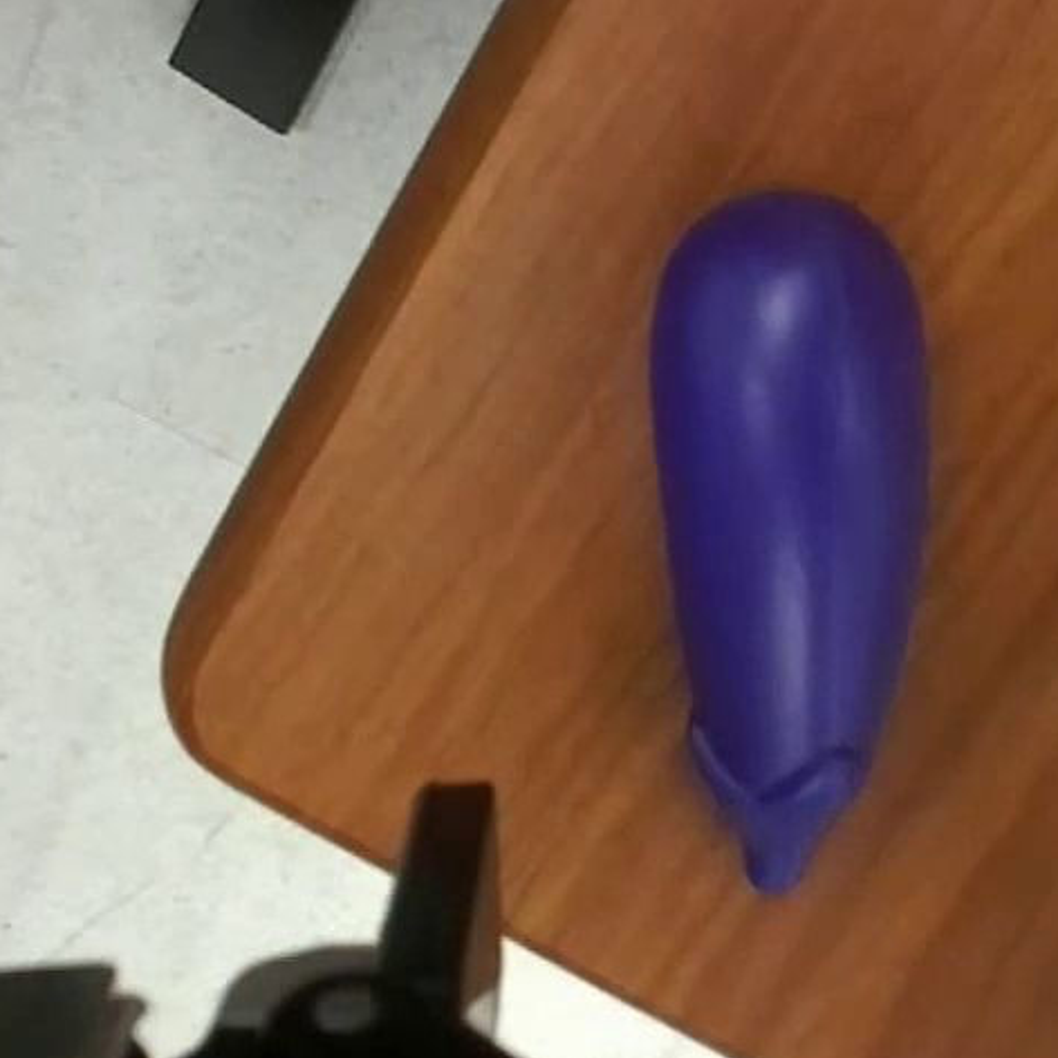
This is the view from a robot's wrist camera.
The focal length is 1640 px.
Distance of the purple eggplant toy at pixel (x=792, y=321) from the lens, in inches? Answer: The camera is 7.5 inches from the purple eggplant toy at pixel (x=792, y=321).
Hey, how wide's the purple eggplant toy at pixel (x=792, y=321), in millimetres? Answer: Approximately 32 millimetres.
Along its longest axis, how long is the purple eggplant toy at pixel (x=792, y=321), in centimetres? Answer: I'd say 8.5 centimetres.
